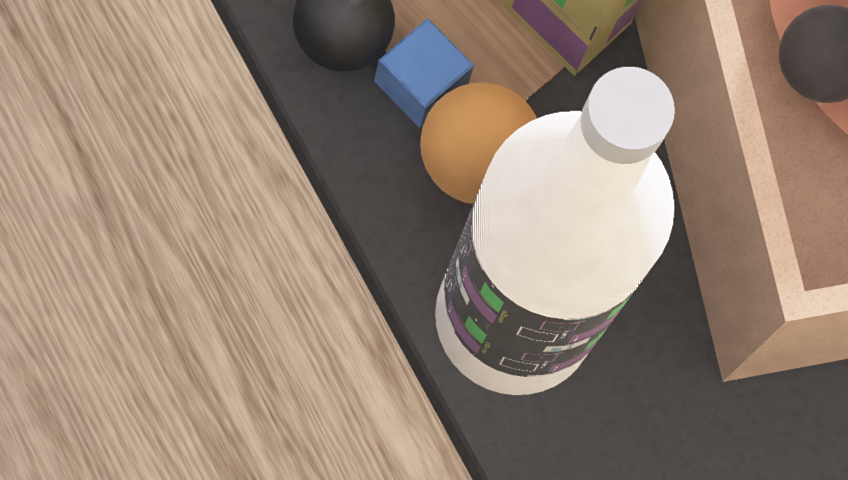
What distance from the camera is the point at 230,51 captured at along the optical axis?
206.8cm

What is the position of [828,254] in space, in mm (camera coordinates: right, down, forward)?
(193, 7, 1091)

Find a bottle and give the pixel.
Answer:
[559, 237]

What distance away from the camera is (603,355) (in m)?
1.072

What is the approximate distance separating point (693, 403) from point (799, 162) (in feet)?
0.429

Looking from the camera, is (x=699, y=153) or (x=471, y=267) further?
(x=699, y=153)

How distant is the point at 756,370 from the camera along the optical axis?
1060 mm

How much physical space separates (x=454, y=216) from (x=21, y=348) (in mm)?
970

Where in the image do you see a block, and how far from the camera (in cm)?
(422,71), 106.5 cm

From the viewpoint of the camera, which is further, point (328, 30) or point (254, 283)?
point (254, 283)

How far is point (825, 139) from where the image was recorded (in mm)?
1106

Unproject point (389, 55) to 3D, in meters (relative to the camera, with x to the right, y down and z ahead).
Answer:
(-0.016, -0.086, 1.066)

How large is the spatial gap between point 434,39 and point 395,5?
0.151 ft

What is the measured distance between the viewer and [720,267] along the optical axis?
1.042m

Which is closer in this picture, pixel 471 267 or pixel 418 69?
pixel 471 267

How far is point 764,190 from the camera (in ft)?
3.188

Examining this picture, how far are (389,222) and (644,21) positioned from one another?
0.518 feet

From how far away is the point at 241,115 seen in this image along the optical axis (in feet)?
6.734

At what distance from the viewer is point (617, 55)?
1.114 metres
